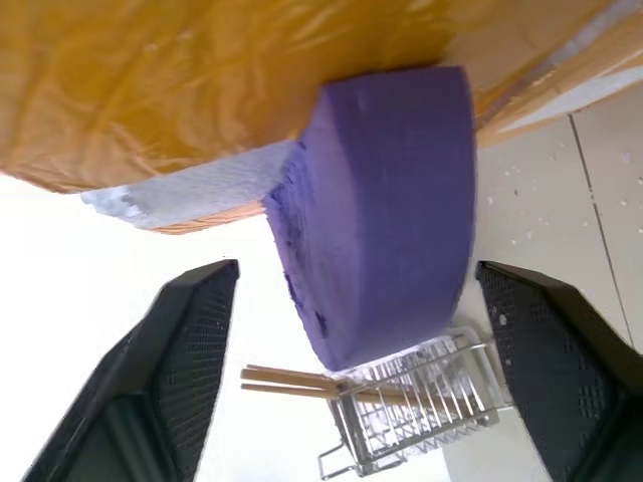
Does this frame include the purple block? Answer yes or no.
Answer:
Yes
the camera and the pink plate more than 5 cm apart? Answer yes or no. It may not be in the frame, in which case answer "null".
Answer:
null
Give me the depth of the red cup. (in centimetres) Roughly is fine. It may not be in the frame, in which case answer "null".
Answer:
null
